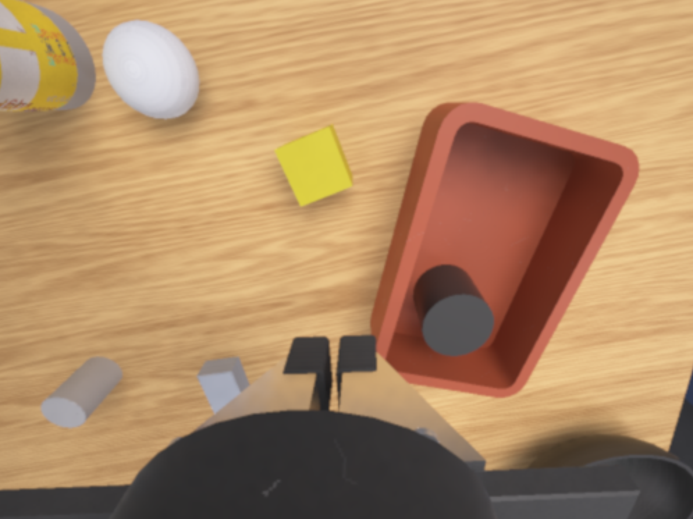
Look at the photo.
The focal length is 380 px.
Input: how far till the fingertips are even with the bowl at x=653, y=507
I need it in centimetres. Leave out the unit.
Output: 13.0
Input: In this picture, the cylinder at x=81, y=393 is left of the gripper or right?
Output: left
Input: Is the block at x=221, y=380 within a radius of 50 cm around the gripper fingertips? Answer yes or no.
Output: yes
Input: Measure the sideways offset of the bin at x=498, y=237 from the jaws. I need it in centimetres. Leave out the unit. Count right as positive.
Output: 9.7
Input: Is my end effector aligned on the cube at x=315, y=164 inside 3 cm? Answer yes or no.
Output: no
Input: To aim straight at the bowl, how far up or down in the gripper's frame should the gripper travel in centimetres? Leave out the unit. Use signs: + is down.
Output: 27.2
